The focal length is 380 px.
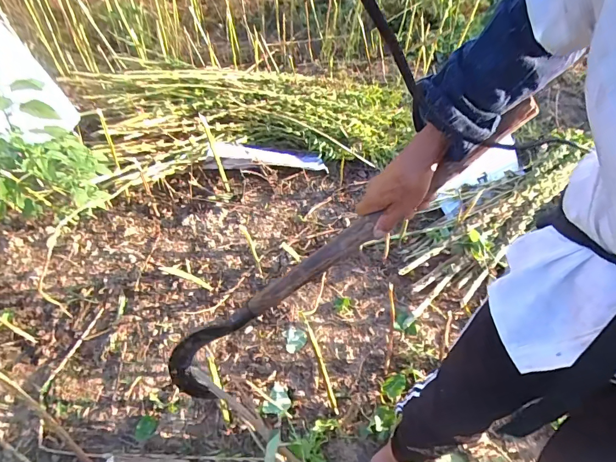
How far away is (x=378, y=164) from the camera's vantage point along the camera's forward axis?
161.3 cm

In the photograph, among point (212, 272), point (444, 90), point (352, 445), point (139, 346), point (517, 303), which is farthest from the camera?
point (212, 272)

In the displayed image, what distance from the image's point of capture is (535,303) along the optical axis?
438mm

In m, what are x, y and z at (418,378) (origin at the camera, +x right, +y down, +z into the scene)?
(0.308, 0.415, 1.073)

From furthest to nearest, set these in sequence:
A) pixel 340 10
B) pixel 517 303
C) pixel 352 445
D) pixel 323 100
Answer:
pixel 340 10 > pixel 323 100 > pixel 352 445 > pixel 517 303

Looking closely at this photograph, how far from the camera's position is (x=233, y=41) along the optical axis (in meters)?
2.352

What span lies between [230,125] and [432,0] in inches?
52.77

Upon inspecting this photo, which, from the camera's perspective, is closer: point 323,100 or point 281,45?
point 323,100

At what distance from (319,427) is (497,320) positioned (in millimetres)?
671

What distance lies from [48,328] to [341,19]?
6.326 feet

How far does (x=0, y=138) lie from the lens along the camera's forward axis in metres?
0.999

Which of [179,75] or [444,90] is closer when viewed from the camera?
[444,90]

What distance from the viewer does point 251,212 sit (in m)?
1.506

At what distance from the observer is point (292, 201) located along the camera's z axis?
5.096ft

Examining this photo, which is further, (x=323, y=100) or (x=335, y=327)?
(x=323, y=100)

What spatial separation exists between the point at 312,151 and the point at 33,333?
1157 millimetres

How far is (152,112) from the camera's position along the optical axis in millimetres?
1524

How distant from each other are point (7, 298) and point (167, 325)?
511 mm

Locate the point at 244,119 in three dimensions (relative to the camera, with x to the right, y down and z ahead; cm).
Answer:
(-27.0, -47.6, 162.9)

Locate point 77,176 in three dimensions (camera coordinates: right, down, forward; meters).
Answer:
(-0.687, -0.161, 1.142)

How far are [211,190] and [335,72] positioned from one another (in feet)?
3.232

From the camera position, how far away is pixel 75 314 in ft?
3.817

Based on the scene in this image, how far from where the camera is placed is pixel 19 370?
1038 mm
